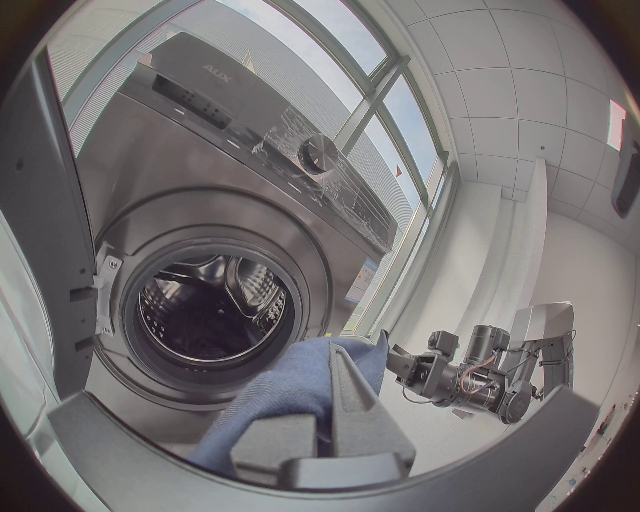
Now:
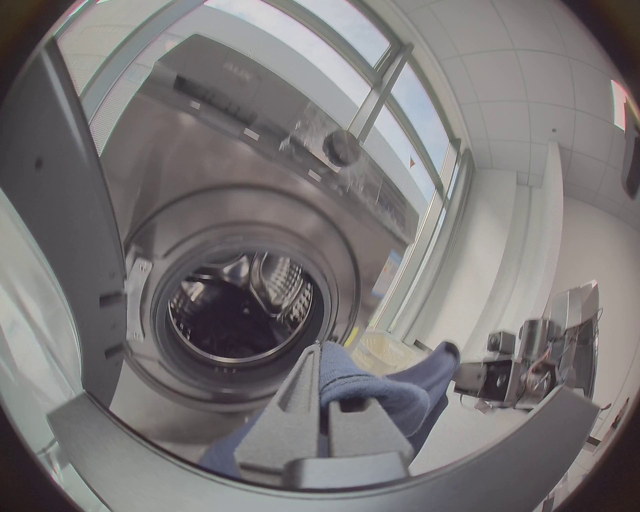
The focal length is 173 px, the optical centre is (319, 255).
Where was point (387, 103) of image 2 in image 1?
[378, 113]
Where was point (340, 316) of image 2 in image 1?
[312, 321]
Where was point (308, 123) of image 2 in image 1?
[284, 128]
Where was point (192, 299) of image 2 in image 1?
[167, 297]
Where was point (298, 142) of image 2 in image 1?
[272, 146]
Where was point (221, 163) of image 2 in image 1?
[193, 164]
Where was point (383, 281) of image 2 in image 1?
[357, 288]
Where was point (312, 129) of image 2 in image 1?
[288, 134]
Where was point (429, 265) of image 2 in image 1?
[410, 272]
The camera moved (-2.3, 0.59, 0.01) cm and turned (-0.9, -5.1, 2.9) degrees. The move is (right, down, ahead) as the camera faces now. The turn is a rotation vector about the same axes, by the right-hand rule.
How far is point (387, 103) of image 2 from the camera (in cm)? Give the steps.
Match in image 1: (378, 113)
Lens distortion: too large to triangulate
Estimated depth: about 106.8 cm
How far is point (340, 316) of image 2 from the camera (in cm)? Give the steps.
Match in image 1: (312, 321)
Lens distortion: small
Without the rotation = (312, 321) rotated by (0.9, 5.1, -2.9) degrees = (331, 318)
Disparity in x = 331 - 340 = -9 px, too small to triangulate
Estimated depth: about 36.8 cm
